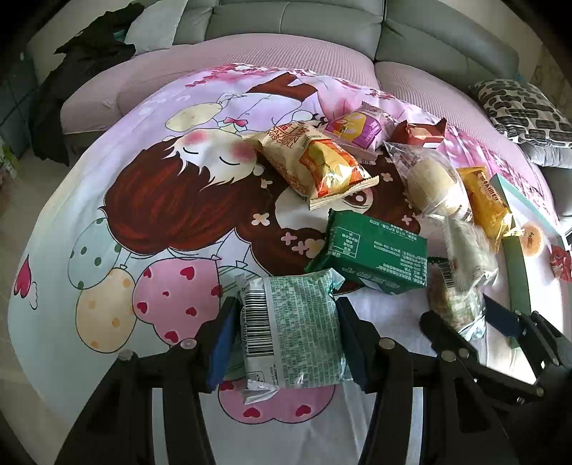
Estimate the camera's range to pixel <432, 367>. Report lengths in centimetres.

Around 6.1 centimeters.

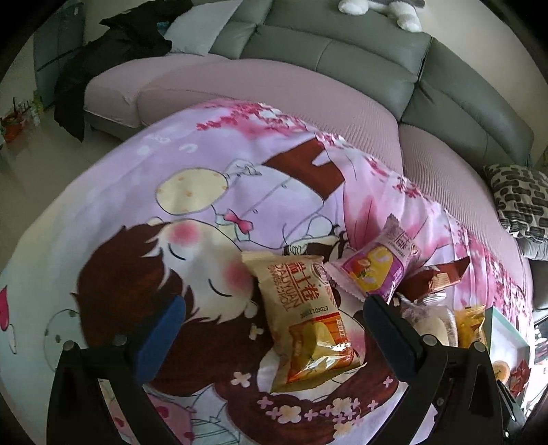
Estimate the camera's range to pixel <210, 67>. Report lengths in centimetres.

Around 48.6 centimeters.

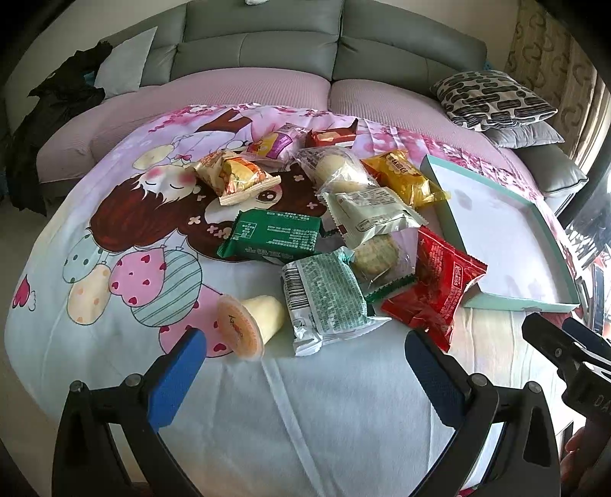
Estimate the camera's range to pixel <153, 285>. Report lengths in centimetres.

Around 16.9 centimeters.

